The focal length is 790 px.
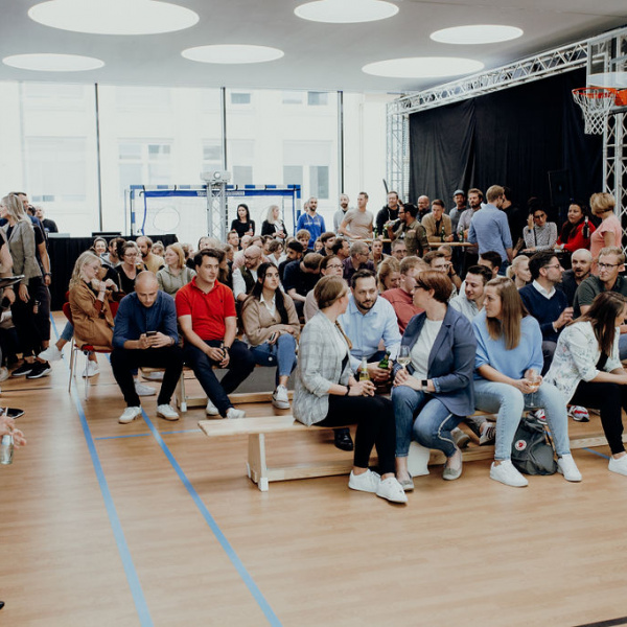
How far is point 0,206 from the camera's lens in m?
7.52

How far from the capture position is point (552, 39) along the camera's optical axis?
10.7m

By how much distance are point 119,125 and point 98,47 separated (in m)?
4.12

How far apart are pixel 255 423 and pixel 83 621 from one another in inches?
66.6

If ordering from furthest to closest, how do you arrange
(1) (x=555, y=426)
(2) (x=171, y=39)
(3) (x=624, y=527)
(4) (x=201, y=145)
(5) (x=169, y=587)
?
(4) (x=201, y=145) → (2) (x=171, y=39) → (1) (x=555, y=426) → (3) (x=624, y=527) → (5) (x=169, y=587)

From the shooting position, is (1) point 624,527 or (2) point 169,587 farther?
(1) point 624,527

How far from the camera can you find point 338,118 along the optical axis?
1600 centimetres

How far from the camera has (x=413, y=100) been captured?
15.2m

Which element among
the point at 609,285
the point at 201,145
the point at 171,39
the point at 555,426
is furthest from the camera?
the point at 201,145

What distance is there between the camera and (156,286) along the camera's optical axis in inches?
231

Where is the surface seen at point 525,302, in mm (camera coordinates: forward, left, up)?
(5941, -1582, 82)

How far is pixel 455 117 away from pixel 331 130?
3054 millimetres

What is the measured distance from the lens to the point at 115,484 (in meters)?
4.50

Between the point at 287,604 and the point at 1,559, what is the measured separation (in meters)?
1.34

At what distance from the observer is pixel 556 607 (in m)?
3.00

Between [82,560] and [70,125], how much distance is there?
1285cm

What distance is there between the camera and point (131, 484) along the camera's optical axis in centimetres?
450

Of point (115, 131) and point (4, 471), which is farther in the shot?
point (115, 131)

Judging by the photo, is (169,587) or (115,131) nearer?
(169,587)

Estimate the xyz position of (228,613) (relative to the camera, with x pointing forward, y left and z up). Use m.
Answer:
(2.98, 0.32, -1.13)

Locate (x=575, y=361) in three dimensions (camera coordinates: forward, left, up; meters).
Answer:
(4.65, -1.53, -0.28)

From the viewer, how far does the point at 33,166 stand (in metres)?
14.6

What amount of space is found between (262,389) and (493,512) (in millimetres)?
3271
